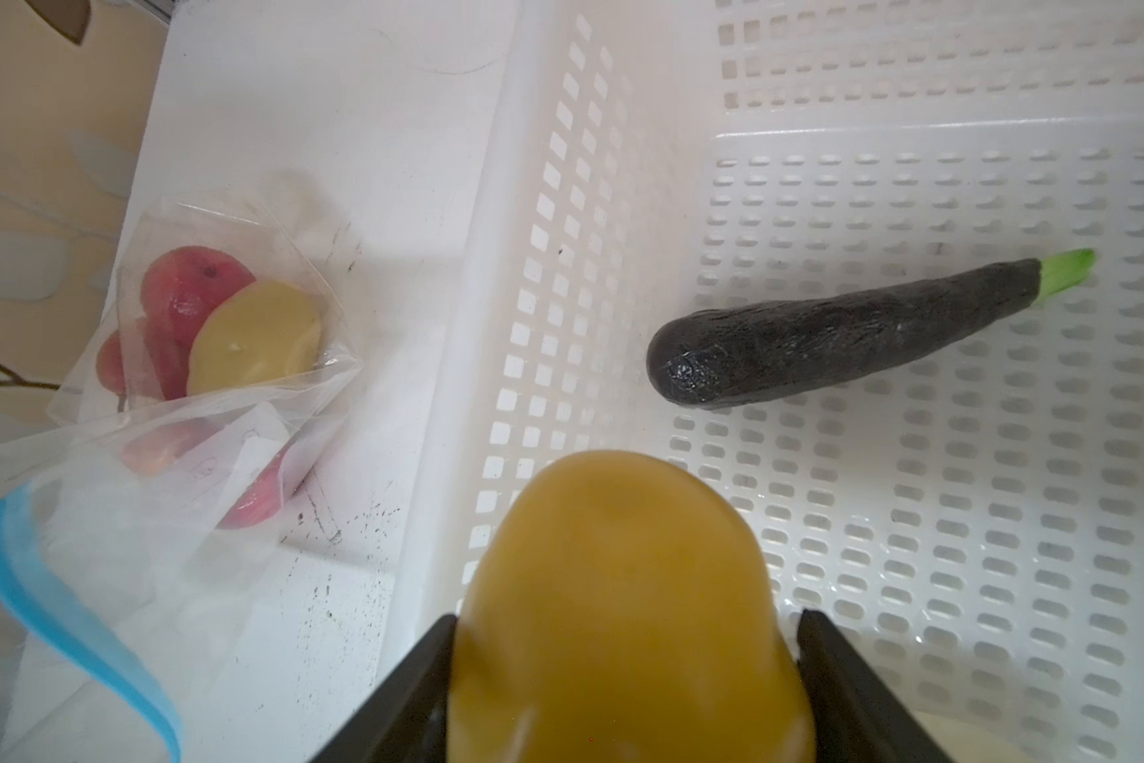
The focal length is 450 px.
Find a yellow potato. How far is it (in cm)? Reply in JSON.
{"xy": [254, 343], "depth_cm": 27.0}
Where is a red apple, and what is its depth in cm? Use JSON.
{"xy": [193, 277], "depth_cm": 29.0}
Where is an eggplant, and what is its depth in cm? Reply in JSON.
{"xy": [771, 349], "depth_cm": 16.8}
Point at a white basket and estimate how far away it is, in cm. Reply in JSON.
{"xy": [997, 501], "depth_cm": 17.0}
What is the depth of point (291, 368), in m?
0.281
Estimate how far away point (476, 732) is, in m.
0.069
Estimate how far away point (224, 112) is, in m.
0.394
